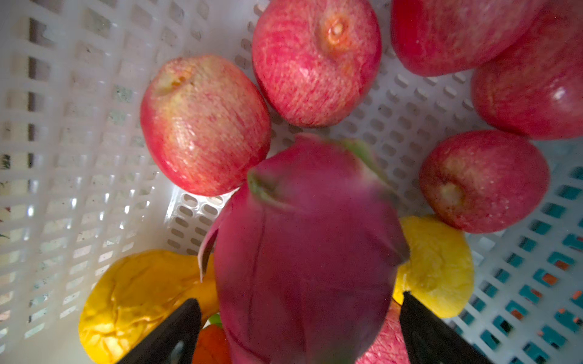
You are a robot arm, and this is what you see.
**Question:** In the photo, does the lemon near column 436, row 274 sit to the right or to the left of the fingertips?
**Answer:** right

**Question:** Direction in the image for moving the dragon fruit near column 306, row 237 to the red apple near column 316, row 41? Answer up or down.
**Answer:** up

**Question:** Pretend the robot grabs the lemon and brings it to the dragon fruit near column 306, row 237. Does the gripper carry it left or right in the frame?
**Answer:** left

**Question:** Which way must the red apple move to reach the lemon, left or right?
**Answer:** right

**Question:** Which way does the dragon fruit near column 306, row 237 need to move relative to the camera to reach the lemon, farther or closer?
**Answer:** farther

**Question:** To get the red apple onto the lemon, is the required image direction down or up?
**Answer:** down

